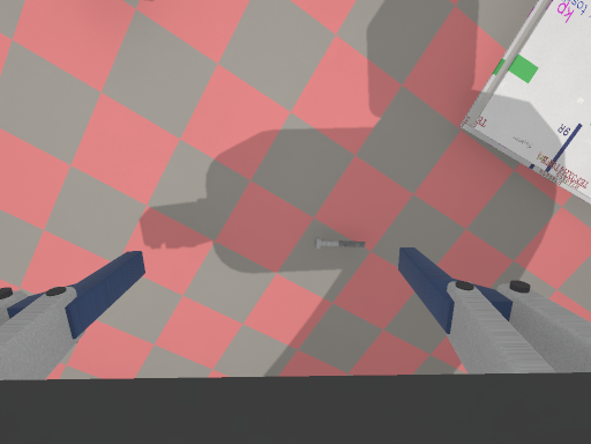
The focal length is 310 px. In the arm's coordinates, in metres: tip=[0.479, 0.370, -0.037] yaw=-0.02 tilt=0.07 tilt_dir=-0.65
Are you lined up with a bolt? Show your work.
Bolt: pixel (337, 243)
Where the gripper would land: (271, 237)
Error right in the image ≈ 0.030 m
Error up in the image ≈ -0.002 m
Image right, in the arm's axes = (cos(yaw), sin(yaw)) = (cos(-0.02), sin(-0.02)) = (1.000, -0.020)
Image up, in the arm's axes = (-sin(yaw), cos(yaw)) = (0.020, 1.000)
Move = error right × image right + error up × image up = 0.030 × (1.000, -0.020) + (-0.002) × (0.020, 1.000) = (0.030, -0.003) m
Target = tip + move = (0.479, 0.370) + (0.030, -0.003) = (0.509, 0.367) m
Length of the move = √(0.030² + (-0.003)²) = 0.030 m
Lined up (within 0.02 m)? 0.030 ≥ 0.02, so no
